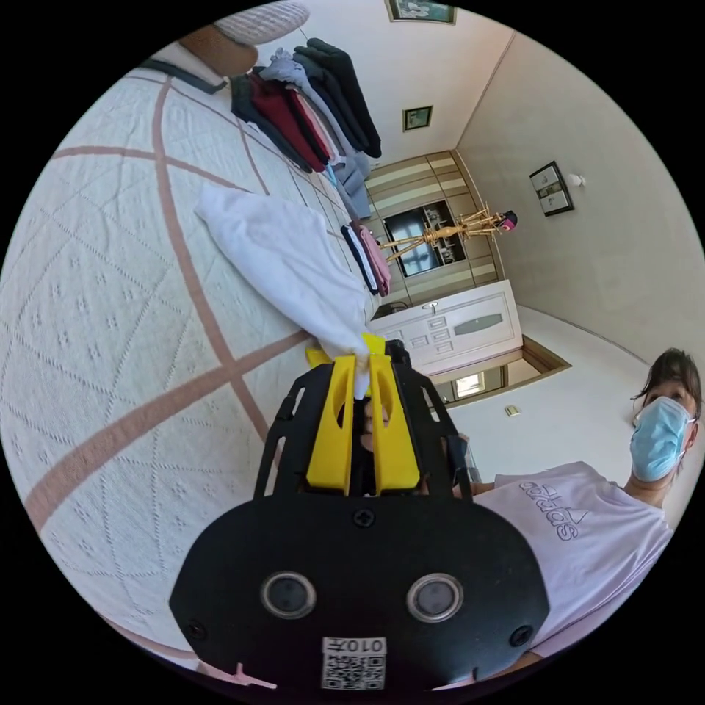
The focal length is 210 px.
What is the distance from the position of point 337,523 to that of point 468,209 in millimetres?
4192

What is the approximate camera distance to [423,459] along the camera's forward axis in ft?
0.22

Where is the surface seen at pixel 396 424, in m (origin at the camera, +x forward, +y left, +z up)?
(0.080, -0.017, -0.026)

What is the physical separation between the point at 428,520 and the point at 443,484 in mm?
17

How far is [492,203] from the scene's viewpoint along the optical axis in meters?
2.36

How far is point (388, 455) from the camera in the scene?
0.228 feet

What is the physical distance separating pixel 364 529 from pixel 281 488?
31mm

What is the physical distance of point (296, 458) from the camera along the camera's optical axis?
6.8 centimetres

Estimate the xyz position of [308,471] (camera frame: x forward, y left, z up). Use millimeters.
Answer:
(65, 16, -38)

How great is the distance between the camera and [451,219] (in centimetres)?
282.8

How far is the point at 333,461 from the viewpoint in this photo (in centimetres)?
6.8

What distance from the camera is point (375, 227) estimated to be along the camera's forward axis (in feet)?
10.26

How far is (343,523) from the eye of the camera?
0.04 metres

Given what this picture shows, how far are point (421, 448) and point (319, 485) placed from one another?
0.129ft

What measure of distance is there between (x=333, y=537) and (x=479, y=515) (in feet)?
0.14

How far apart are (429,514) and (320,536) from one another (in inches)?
1.18

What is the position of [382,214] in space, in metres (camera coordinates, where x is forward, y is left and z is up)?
(2.986, -0.475, 2.488)

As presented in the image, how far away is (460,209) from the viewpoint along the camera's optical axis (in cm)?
269.6
